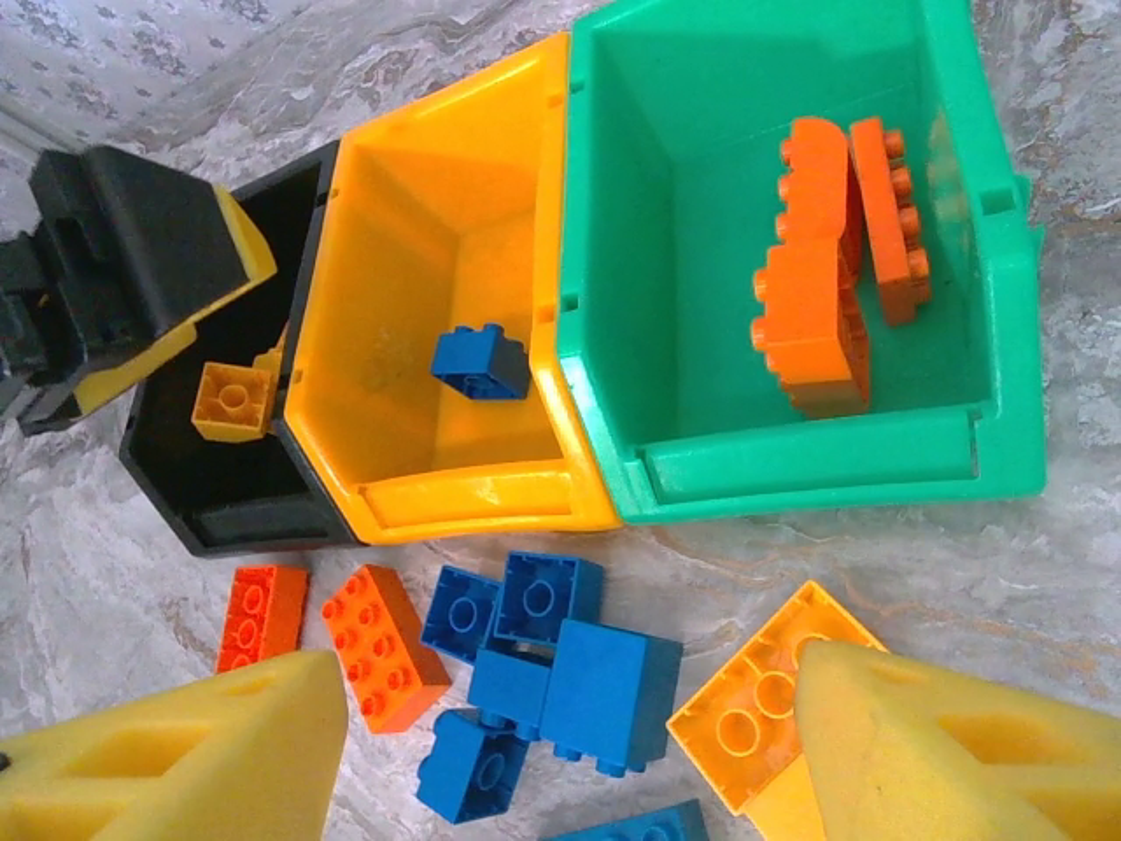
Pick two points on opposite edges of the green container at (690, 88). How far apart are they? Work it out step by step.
True size ≈ 12.4 cm
Edges: (563, 262), (1038, 254)
Size in pixels = √((1038 − 563)² + (262 − 254)²) = 475 px
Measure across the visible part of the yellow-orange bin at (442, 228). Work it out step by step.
True size ≈ 18.3 cm
Edges: (414, 102), (458, 534)
Size in pixels = √((458 − 414)² + (534 − 102)²) = 434 px
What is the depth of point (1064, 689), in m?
0.182
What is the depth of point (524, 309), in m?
0.324
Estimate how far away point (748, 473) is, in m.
0.205
